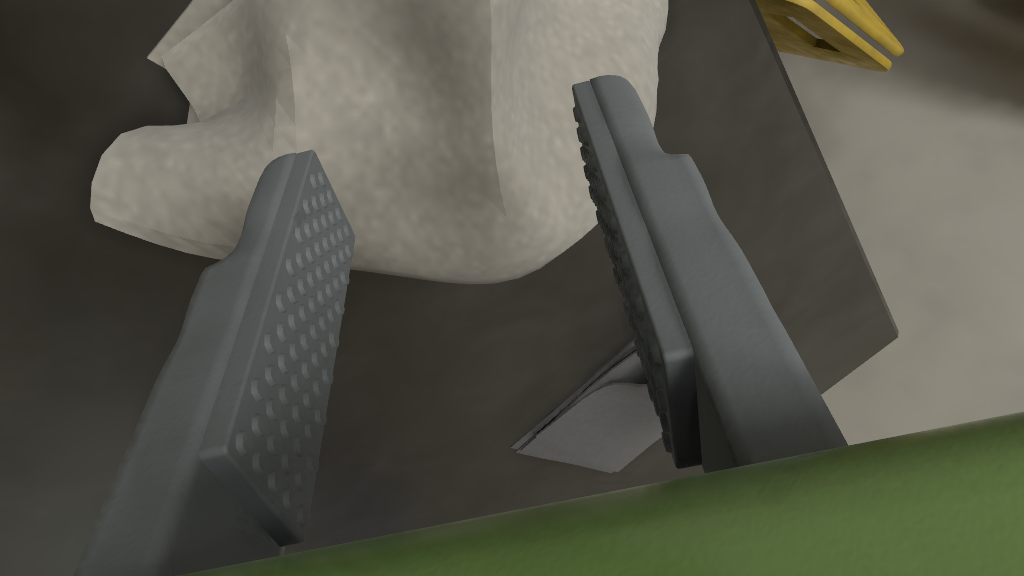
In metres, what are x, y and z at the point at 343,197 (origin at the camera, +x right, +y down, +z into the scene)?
(-0.048, -0.026, 0.196)

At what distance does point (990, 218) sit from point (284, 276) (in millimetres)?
1010

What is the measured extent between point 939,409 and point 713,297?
0.909 m

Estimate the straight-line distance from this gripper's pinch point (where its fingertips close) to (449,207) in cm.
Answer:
5.9

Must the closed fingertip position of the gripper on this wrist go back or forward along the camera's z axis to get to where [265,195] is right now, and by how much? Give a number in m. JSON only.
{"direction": "back", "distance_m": 0.024}

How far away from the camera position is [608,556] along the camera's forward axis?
4.5 cm

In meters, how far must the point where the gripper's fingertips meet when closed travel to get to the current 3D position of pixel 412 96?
0.057

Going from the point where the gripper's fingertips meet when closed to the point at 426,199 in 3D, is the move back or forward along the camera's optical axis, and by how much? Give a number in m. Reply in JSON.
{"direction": "forward", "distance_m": 0.060}

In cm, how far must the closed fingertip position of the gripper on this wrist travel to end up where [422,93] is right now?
5.4

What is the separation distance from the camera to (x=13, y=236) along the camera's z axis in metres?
0.226

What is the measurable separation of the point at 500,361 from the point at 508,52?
0.230 meters

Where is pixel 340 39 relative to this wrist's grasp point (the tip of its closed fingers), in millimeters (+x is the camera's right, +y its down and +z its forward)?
(-34, -36, 40)

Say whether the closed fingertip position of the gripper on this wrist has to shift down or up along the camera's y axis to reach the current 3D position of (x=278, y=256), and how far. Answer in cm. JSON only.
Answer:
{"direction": "down", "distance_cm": 2.6}

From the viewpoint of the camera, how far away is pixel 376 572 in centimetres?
4.8

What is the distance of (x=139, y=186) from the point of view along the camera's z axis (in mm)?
191

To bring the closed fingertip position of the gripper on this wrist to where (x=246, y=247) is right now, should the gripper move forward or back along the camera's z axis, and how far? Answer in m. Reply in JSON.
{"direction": "back", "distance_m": 0.035}

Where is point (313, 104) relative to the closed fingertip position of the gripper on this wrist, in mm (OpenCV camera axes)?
(-42, -19, 43)

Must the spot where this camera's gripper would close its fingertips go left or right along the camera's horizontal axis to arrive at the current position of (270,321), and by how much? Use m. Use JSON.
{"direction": "left", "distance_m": 0.022}

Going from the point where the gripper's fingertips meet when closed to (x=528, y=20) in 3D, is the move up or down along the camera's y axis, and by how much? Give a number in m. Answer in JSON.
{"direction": "up", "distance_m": 0.050}

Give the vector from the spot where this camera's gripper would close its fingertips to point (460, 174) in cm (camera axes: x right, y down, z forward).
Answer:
(-0.3, -0.2, 5.3)
